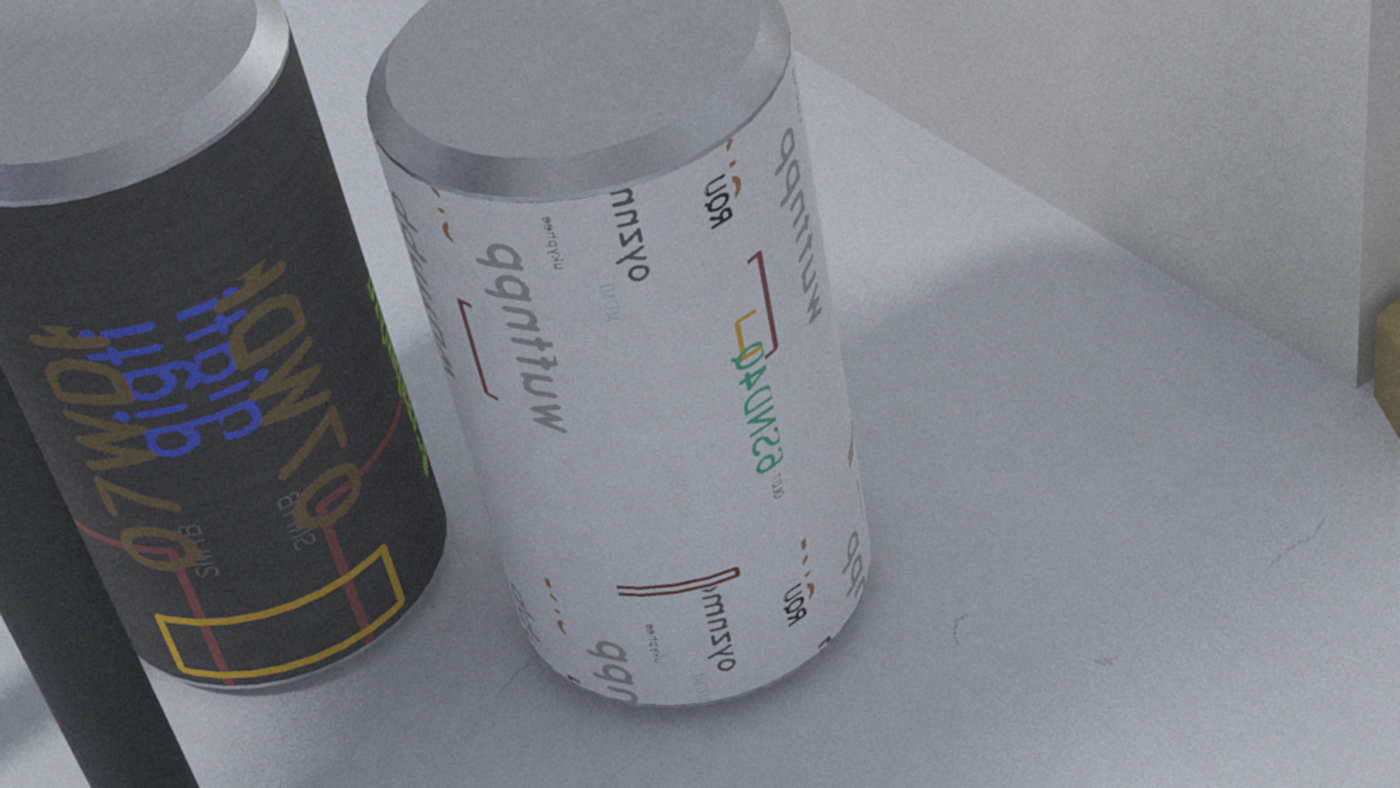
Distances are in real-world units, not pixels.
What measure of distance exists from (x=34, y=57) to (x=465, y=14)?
0.234 feet

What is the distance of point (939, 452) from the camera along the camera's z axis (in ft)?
1.518

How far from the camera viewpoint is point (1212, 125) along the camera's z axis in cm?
45.2

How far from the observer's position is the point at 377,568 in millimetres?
435

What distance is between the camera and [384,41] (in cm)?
60.0

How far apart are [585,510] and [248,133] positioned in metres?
0.080

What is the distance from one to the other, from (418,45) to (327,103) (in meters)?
0.218

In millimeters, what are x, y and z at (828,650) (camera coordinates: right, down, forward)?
(23, 46, 430)

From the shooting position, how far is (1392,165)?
0.427 meters

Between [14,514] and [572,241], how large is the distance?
8.9 cm

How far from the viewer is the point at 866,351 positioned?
48.7 cm

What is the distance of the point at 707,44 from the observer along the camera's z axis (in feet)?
1.179

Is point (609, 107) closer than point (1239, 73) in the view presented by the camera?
Yes

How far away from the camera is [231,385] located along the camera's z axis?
394 mm

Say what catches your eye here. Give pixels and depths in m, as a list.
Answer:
- can (634,329): 0.362 m

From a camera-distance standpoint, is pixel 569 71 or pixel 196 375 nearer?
pixel 569 71

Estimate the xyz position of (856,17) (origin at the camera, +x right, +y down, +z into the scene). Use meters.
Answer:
(0.035, -0.084, 0.538)

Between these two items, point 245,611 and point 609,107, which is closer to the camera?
point 609,107
